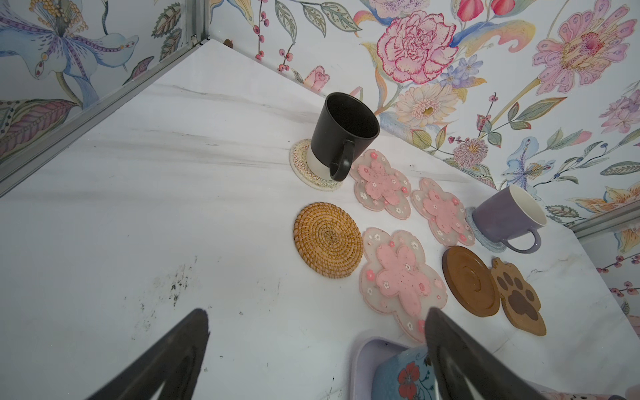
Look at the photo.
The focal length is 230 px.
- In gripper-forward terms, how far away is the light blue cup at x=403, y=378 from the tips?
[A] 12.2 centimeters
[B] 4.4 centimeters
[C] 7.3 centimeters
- B
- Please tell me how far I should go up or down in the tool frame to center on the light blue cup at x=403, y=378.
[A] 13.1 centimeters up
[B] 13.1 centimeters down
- B
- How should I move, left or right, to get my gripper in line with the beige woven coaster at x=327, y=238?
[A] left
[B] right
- B
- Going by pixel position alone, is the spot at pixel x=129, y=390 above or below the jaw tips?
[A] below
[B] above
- A
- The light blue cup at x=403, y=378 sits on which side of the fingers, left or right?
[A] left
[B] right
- B
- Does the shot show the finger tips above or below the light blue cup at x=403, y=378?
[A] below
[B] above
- B
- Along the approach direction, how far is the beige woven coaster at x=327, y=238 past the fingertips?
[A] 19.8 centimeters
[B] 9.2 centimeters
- A
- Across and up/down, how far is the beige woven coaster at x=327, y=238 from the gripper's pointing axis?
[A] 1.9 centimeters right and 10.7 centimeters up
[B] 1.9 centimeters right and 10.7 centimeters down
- B
